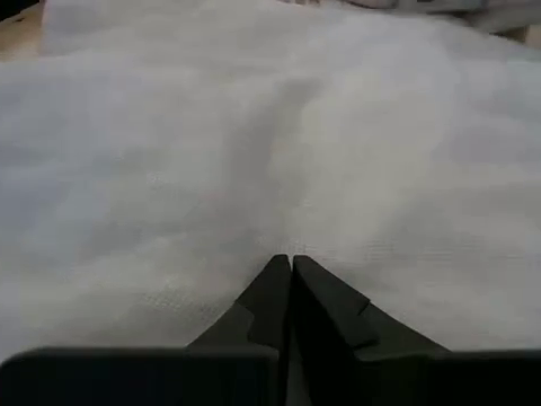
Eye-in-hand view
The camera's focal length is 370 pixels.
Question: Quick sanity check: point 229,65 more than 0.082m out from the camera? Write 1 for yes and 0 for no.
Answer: 1

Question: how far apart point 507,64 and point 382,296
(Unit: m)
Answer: 0.15m.

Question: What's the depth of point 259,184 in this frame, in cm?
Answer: 13cm.

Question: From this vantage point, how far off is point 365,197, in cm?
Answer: 13cm.

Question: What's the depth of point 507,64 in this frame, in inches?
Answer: 7in.

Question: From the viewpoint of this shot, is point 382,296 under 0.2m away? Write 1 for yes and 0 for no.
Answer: 1

